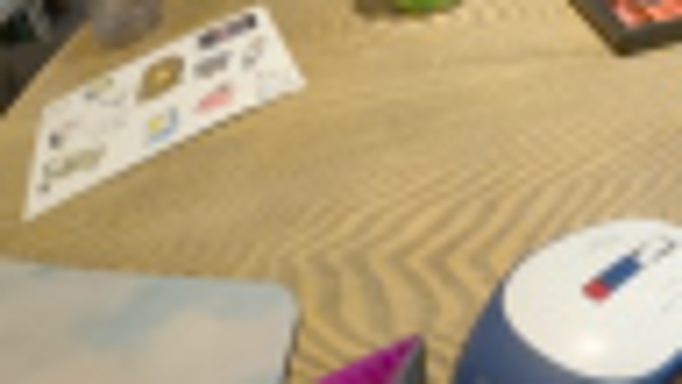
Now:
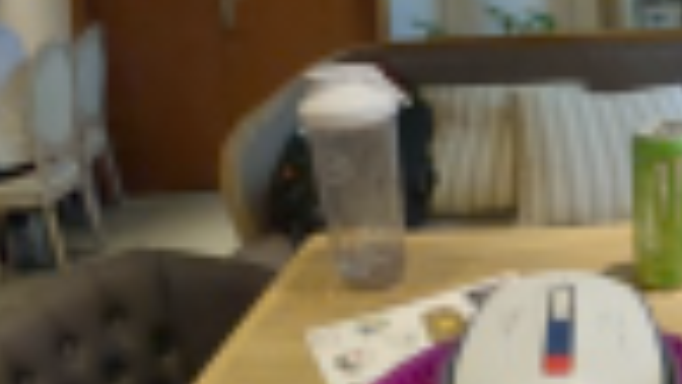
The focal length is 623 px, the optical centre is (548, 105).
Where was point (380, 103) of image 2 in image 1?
out of view
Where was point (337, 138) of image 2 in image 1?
out of view
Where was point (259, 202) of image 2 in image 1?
out of view
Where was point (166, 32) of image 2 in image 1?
out of view
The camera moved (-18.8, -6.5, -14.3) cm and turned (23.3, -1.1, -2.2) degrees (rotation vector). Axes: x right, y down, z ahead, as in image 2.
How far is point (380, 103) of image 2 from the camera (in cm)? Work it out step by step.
Match in image 1: out of view, so can't triangulate
Depth by eye ≈ 55.0 cm
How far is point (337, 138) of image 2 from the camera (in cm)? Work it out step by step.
Match in image 1: out of view, so can't triangulate
Depth by eye ≈ 53.5 cm
